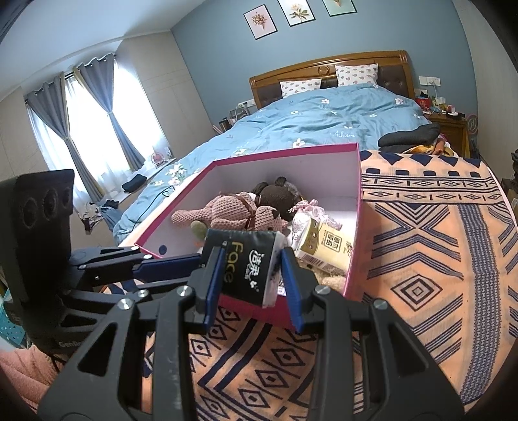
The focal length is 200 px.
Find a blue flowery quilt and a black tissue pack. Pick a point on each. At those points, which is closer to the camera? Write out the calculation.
Blue flowery quilt: pixel (324, 120), depth ~ 93.3 cm
Black tissue pack: pixel (246, 262), depth ~ 11.7 cm
Compare the depths: 11.7 < 93.3
Closer to the camera: black tissue pack
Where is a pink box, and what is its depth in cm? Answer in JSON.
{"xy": [353, 181], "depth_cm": 29.0}
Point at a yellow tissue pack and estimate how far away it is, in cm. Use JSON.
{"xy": [327, 246], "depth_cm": 21.4}
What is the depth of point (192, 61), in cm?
225.4
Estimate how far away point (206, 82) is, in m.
2.396
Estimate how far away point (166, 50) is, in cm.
202.5
